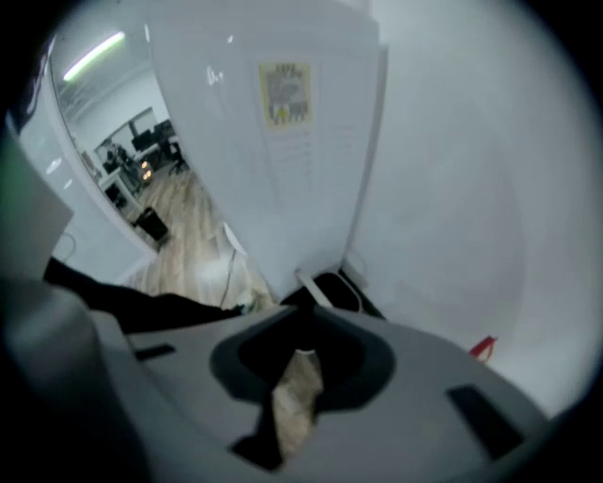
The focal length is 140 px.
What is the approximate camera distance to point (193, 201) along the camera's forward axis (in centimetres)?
132.3

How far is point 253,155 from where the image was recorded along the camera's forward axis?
139 millimetres

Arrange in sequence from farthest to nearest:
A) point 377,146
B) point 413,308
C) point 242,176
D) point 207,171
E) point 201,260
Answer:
1. point 201,260
2. point 413,308
3. point 377,146
4. point 242,176
5. point 207,171

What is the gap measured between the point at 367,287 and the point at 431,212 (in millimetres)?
369

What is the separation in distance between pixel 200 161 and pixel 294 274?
33.7 cm

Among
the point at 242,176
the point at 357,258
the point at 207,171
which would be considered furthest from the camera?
the point at 357,258

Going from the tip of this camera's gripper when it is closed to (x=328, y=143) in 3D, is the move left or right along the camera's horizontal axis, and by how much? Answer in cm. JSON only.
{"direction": "right", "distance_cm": 4.1}

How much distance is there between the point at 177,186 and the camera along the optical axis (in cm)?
171.5

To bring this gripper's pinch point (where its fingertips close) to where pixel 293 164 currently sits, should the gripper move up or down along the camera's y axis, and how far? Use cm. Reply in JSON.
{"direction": "up", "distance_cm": 15.1}

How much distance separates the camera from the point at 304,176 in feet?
0.642

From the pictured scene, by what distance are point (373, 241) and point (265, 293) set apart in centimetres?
57.2

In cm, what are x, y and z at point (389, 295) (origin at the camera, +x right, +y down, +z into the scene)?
(27.5, 18.0, 39.6)

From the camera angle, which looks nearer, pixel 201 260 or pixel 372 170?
pixel 372 170

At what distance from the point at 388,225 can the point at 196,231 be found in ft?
4.247

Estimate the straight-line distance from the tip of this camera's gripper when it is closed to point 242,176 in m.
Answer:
0.147

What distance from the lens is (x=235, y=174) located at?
14.4 centimetres

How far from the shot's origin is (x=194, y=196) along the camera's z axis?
1385 mm

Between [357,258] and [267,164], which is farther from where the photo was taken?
[357,258]

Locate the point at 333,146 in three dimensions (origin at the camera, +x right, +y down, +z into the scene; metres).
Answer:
(0.042, -0.134, 0.181)

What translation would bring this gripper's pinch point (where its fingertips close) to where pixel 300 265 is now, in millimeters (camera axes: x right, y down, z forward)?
(-2, 16, 265)

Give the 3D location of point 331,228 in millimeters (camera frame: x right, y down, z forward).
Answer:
(65, -25, 330)

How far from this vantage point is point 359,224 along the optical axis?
37.5cm

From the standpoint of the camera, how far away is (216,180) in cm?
13.6

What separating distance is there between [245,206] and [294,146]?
9.8cm

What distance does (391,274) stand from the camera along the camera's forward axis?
351 millimetres

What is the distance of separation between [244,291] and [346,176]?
0.710 meters

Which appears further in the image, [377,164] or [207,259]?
[207,259]
